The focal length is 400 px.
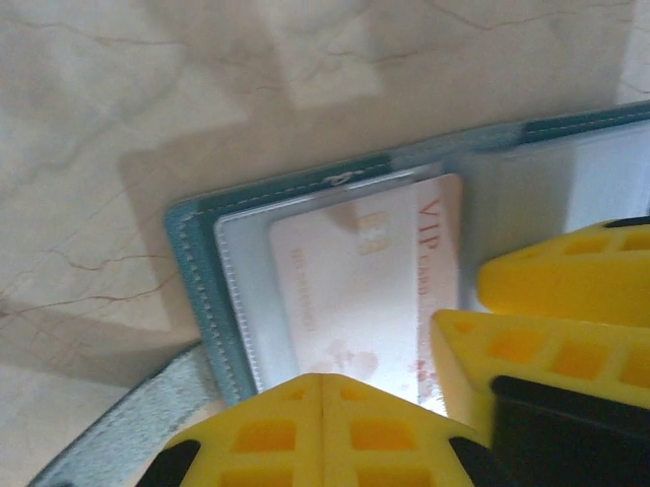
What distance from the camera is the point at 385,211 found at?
103 mm

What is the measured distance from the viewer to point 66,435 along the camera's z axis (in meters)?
0.107

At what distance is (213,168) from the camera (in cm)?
9.2

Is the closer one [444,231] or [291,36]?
[291,36]

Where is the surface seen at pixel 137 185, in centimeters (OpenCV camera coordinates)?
(-4.0, -1.3, 8.7)

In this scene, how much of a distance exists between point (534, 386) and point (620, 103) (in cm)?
11.2

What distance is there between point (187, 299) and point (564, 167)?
0.362 ft

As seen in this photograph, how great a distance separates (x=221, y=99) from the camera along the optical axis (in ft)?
0.283

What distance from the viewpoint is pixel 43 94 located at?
75 millimetres

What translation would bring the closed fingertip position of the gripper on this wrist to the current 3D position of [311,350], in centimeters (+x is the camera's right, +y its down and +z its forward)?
(-0.3, -0.5, 1.9)

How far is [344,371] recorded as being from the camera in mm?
120

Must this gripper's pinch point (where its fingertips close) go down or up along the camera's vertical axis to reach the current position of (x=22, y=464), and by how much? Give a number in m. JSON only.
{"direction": "down", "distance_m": 0.024}

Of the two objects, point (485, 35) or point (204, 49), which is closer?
point (204, 49)

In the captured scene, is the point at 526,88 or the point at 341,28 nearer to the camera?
the point at 341,28

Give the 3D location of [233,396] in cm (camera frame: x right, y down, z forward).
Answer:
(-2.5, 4.3, 11.3)

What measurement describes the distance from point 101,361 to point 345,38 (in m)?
0.100

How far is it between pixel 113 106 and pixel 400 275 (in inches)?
3.18

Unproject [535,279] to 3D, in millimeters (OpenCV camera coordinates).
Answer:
(59, 9, 108)

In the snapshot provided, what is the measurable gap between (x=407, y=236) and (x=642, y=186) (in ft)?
0.273

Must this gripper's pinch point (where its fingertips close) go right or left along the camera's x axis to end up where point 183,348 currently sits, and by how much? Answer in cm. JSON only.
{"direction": "left", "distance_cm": 3.8}

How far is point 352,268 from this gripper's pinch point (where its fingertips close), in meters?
0.032

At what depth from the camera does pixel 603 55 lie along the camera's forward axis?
11.9cm

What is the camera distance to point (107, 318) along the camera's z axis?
9.7 cm

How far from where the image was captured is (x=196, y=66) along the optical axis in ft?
0.269

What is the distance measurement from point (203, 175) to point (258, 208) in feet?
0.048
